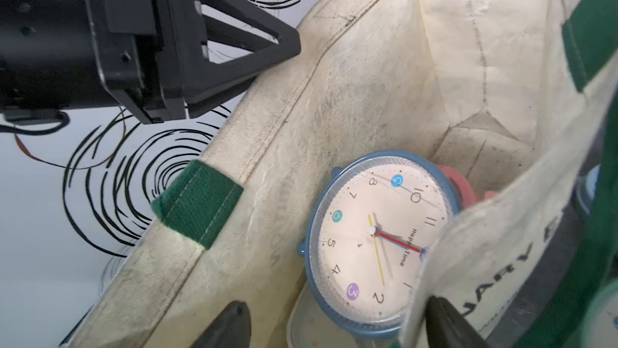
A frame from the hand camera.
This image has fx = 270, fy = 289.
the depth move for the green handle at pixel (603, 29) to reach the pink bells at pixel (458, 185), relative to the camera, is farther
the alarm clock at pixel (377, 242) is the destination; in depth from the camera, the green handle at pixel (603, 29) goes farther
The horizontal direction the green handle at pixel (603, 29) must move in the image to reach the alarm clock at pixel (377, 242) is left.
direction to move the pink bells at pixel (458, 185) to reach the green handle at pixel (603, 29), left or right: right
The answer for where the green handle at pixel (603, 29) is vertically in the image relative to the alarm clock at pixel (377, 242) is up.
Considering only the image's vertical axis, the way the pink bells at pixel (458, 185) lies from the green handle at pixel (603, 29) is down.
